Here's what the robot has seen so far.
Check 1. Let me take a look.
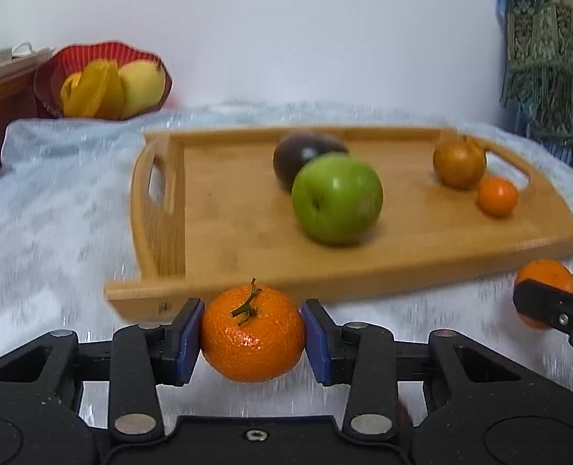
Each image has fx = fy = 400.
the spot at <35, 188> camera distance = 34.8 centimetres
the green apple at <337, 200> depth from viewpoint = 24.4 centimetres
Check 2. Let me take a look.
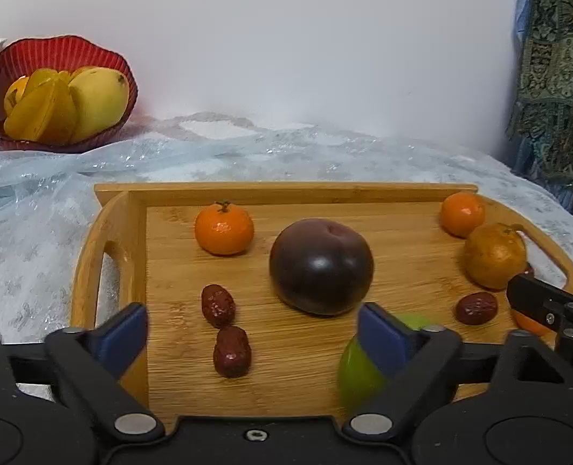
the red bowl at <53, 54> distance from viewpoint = 45.3 centimetres
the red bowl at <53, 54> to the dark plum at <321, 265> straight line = 48.9 centimetres
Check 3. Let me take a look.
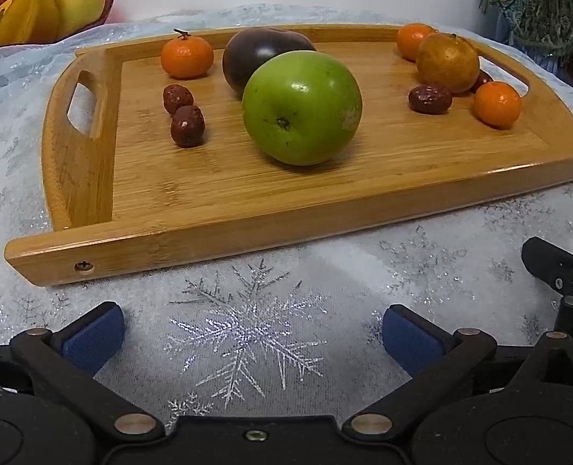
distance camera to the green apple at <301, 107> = 17.8 centimetres
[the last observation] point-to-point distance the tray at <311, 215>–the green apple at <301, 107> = 5.1 centimetres
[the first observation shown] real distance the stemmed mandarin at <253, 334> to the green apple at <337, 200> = 13.7 centimetres
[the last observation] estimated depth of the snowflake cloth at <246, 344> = 14.9 centimetres
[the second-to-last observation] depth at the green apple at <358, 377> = 16.9 centimetres
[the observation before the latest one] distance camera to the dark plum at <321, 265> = 22.4 centimetres
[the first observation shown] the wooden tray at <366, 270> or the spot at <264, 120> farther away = the spot at <264, 120>
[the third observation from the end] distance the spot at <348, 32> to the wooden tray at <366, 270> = 61.5 centimetres
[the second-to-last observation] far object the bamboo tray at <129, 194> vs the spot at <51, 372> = the bamboo tray at <129, 194>
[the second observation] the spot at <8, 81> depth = 39.7 centimetres
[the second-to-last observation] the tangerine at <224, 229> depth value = 26.4 centimetres
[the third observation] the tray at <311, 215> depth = 16.9 centimetres
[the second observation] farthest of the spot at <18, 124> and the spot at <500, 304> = the spot at <18, 124>
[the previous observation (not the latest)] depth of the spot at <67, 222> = 28.5 centimetres
